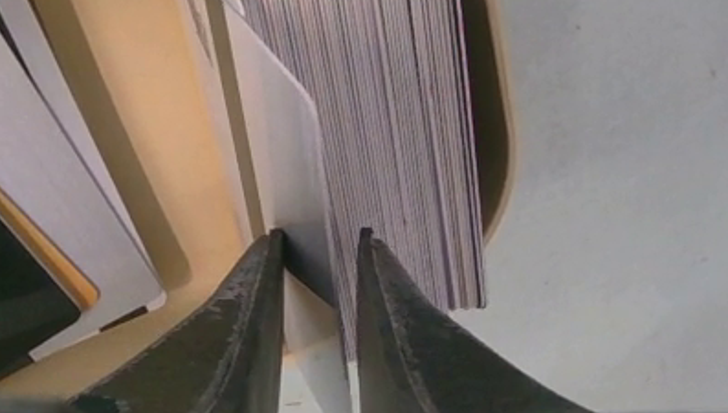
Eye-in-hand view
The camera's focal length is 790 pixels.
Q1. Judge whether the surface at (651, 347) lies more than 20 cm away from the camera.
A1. Yes

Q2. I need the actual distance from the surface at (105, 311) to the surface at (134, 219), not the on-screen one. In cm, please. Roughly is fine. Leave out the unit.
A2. 2

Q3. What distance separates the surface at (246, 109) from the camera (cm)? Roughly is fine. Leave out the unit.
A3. 15

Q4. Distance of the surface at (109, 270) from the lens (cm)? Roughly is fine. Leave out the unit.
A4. 19

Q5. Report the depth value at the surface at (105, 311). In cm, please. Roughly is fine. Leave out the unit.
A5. 19

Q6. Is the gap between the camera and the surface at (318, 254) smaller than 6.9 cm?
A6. No

